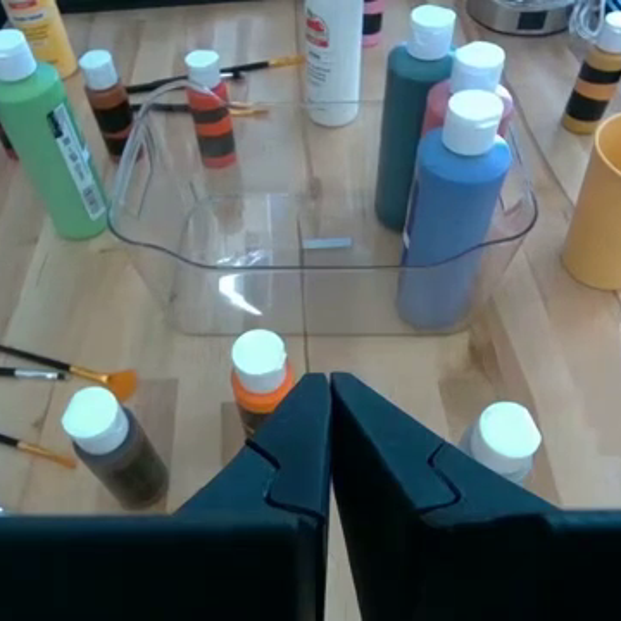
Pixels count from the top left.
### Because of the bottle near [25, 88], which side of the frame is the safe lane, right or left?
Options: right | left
right

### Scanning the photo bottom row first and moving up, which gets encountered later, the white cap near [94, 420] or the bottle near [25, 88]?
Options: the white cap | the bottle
the bottle

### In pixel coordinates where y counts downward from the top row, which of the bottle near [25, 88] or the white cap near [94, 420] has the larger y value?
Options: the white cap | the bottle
the white cap

